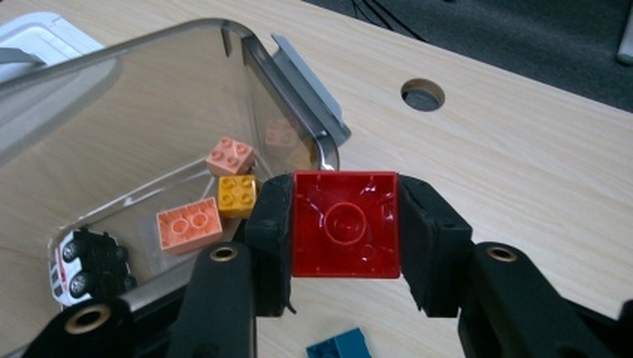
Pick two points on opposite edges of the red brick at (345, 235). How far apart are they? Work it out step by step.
Real size ≈ 3.1 cm
Opposite edges: (345, 172), (345, 276)
Size in pixels = 276 - 172 = 104 px
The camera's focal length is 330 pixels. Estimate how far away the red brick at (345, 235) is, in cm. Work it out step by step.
Distance = focal length × real size / size in pixels = 330 × 3.1 / 104 = 9.8 cm
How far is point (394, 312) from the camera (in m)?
0.26
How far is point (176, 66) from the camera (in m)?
0.23
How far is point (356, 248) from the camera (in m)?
0.09
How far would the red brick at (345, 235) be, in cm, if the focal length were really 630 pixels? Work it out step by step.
Distance = focal length × real size / size in pixels = 630 × 3.1 / 104 = 18.8 cm
